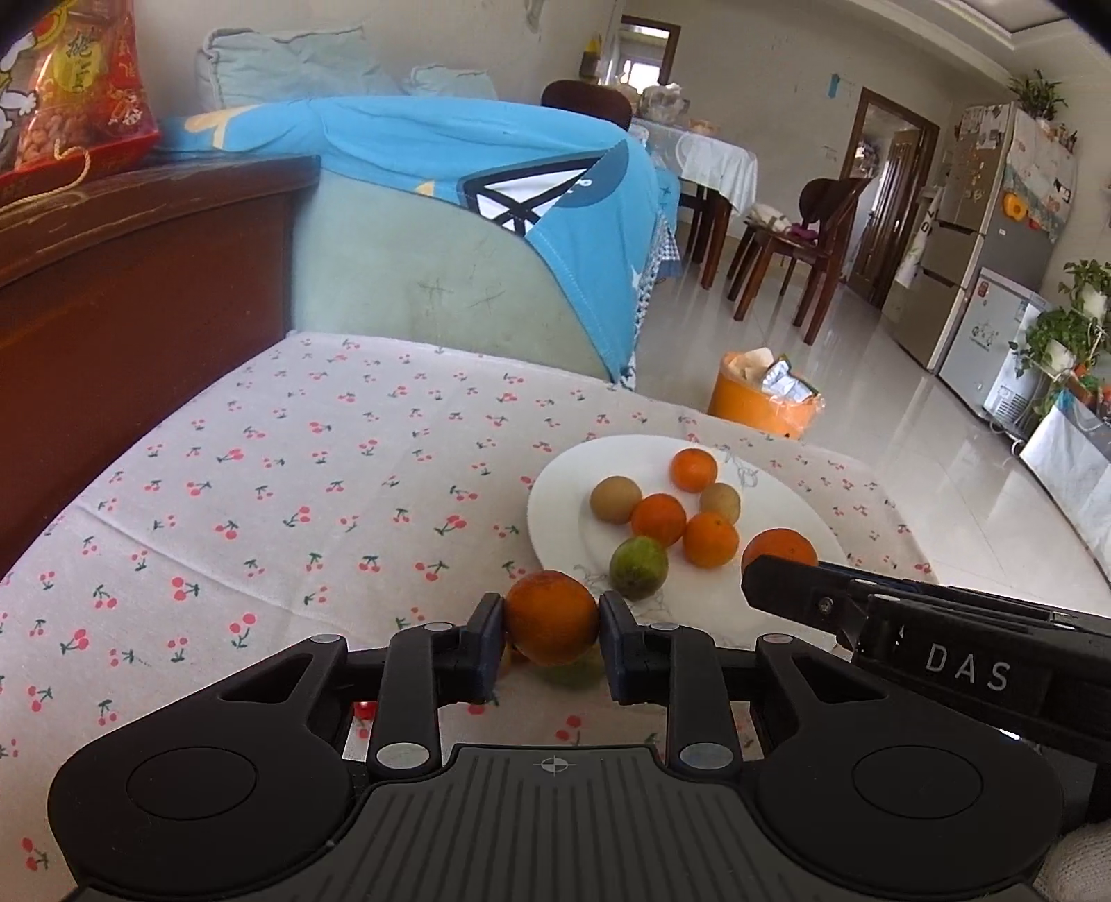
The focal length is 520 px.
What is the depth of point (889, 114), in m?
3.23
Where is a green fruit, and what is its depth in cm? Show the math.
Location: (639, 567)
Edges: (612, 554), (664, 580)
Apparent size = sqrt((664 - 612)^2 + (580 - 554)^2) = 58 px
Actual size: about 2.9 cm
Depth = focal length * actual size / apparent size = 520 * 2.9 / 58 = 26.0 cm
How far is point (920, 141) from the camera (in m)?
3.09
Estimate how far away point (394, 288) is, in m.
0.42
